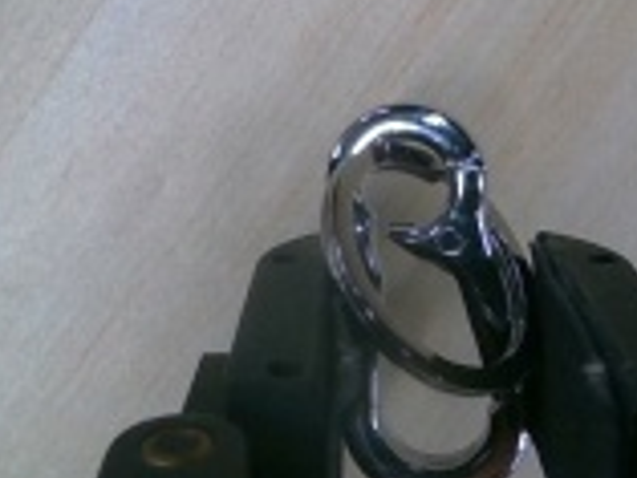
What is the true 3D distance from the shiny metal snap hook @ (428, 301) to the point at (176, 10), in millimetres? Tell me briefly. 53 mm or so.
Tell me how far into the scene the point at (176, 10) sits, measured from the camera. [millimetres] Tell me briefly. Somewhere near 122 mm.
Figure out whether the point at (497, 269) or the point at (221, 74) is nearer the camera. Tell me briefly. The closer one is the point at (497, 269).
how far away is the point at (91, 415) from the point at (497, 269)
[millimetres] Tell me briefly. Looks like 65 mm.
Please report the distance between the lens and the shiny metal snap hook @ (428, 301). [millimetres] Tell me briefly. I'd estimate 112 mm.
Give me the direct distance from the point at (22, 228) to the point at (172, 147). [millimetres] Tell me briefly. That's roughly 24 mm.
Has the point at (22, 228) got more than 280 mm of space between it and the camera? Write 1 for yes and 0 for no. 0
